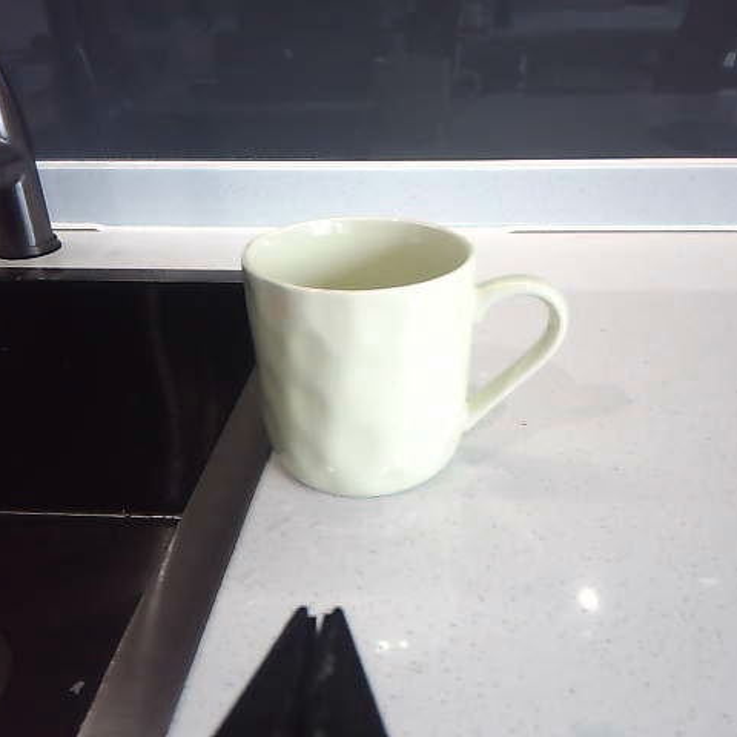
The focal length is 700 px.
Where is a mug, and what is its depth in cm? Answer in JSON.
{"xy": [363, 353], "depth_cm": 24.0}
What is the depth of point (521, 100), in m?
0.564
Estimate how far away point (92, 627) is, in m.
0.234
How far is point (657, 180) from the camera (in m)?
0.564
